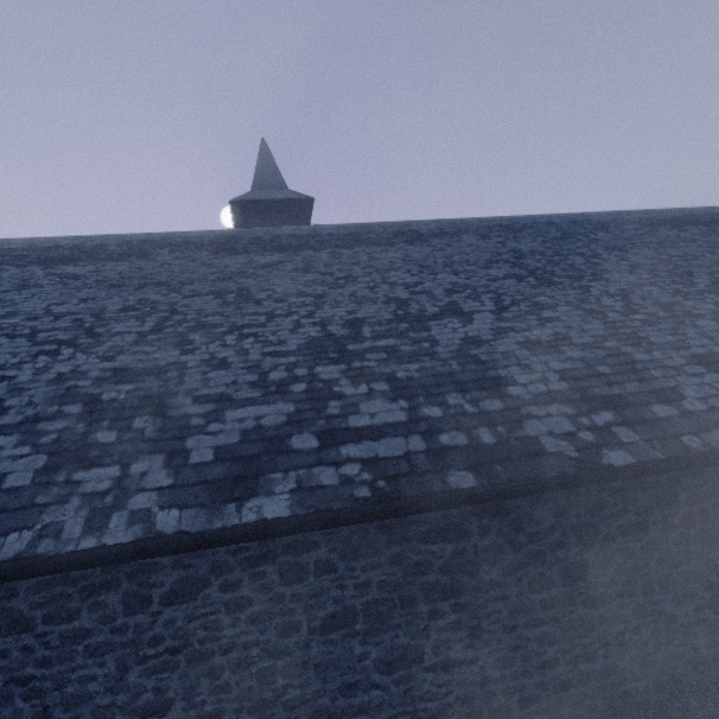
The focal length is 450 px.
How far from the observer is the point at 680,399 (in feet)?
21.6

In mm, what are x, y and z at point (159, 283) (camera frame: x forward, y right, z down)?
(9514, -4319, -1639)

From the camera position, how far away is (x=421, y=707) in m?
4.81

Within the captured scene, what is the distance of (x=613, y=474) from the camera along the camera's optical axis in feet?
17.8

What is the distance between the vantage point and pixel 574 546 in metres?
5.39

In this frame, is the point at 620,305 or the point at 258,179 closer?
the point at 620,305

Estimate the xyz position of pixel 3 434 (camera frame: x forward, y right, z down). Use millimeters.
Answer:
(5508, -4494, 940)

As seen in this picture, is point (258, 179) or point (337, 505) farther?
point (258, 179)

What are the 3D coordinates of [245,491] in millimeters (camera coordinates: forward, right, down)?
(4929, -1268, 1466)

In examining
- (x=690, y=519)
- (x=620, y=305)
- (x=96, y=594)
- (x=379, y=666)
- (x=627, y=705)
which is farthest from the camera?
(x=620, y=305)

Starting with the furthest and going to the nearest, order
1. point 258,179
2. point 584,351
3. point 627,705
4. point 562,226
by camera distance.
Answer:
1. point 258,179
2. point 562,226
3. point 584,351
4. point 627,705

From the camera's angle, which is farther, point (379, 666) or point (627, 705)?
point (627, 705)

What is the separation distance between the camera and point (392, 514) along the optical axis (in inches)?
192

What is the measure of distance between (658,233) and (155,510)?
14.2 metres

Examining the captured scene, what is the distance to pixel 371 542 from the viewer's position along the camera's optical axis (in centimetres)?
496

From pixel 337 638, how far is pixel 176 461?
267cm

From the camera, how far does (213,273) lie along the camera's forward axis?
10.0 metres

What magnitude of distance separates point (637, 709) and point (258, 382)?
6171 mm

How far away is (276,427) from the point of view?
5.77 m

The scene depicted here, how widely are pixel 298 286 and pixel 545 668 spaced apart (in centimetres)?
750

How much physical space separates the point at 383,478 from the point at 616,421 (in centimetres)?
339

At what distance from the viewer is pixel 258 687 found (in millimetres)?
4539

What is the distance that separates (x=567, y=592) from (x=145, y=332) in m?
7.43
